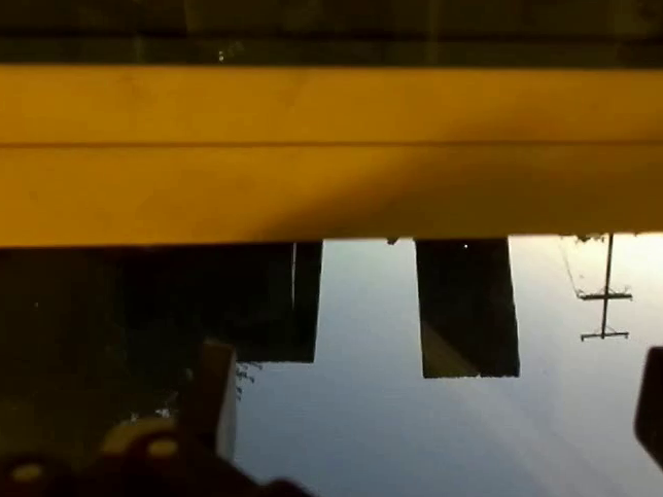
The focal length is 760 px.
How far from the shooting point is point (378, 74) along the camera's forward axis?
15.4 centimetres

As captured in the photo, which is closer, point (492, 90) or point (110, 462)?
point (110, 462)

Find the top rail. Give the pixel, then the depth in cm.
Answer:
(285, 111), 15.2 cm

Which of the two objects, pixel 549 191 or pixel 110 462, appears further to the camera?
pixel 549 191

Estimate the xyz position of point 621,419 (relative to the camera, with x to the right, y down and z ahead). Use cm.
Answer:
(9.2, 5.5, 24.4)

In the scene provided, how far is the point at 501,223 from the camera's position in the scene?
0.16 metres

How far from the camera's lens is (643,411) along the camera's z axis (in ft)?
0.53

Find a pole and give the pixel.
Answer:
[606, 295]

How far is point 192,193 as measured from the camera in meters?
0.15

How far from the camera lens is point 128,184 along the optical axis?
0.15 m

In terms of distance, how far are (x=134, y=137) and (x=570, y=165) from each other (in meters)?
0.09

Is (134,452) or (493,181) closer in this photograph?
(134,452)

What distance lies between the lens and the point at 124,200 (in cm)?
15.0

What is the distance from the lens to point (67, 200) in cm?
14.8

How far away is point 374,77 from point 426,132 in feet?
0.05

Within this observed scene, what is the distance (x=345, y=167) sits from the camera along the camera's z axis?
0.16 metres

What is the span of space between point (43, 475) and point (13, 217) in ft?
0.20

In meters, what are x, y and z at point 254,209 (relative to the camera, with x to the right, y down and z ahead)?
(-0.016, -0.008, 0.155)

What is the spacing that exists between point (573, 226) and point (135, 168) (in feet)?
0.31
